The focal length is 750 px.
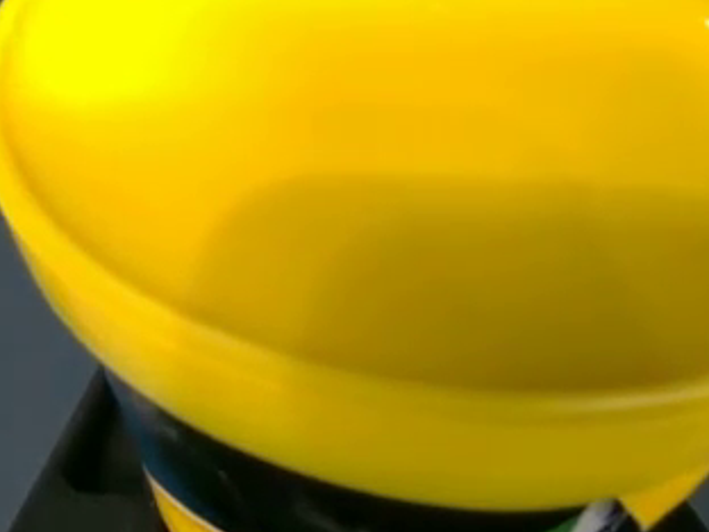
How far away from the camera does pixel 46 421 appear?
249 millimetres

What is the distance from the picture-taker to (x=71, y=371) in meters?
0.26

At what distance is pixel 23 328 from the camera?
0.27m

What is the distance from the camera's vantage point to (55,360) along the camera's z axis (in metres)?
0.26

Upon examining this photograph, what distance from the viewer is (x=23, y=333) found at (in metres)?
0.27
